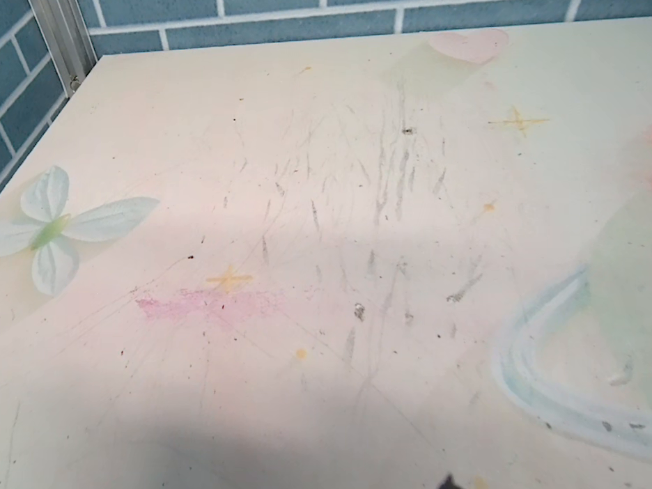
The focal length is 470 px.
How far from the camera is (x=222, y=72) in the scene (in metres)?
0.381

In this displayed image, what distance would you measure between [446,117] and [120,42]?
0.326m

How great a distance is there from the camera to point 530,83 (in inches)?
13.79

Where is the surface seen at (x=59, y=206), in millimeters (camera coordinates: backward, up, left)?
(-278, 23, 177)

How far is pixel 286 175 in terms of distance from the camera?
296 mm

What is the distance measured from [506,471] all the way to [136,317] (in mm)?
164

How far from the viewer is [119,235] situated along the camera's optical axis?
26.3 centimetres

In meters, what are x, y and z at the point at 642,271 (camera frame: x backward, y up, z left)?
(-0.250, -0.010, -0.130)

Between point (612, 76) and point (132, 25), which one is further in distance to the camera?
point (132, 25)

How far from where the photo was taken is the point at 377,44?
1.298ft

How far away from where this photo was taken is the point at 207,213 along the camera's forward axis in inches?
10.81

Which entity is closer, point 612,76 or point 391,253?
point 391,253

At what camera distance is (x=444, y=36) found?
396 millimetres

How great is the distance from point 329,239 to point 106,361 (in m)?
0.129

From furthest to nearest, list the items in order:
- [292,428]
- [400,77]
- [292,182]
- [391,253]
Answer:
[400,77], [292,182], [391,253], [292,428]

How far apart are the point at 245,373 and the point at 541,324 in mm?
126

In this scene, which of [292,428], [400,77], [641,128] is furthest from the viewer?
[400,77]

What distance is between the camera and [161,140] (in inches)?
12.75

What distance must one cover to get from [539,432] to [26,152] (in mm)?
437

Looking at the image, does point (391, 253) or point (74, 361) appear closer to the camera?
point (74, 361)

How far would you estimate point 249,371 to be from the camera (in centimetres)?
20.8

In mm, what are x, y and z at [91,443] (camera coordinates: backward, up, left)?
(-182, -80, 99)

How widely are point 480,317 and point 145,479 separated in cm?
15.6
